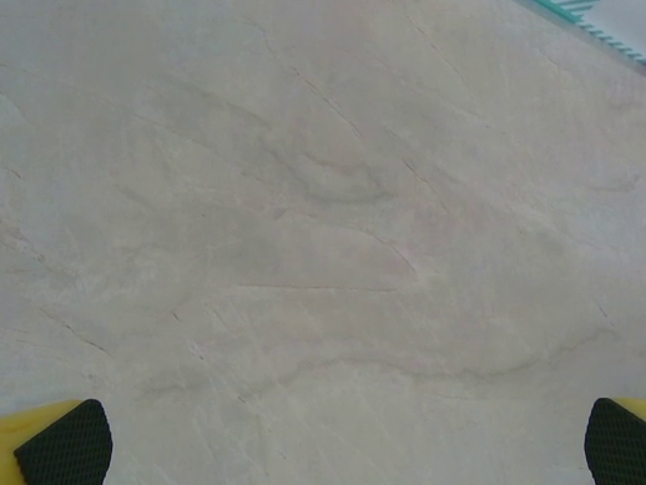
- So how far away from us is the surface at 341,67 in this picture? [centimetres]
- 36.2 cm
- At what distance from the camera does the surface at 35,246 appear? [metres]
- 0.271 m
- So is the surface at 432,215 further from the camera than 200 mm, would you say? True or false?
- True
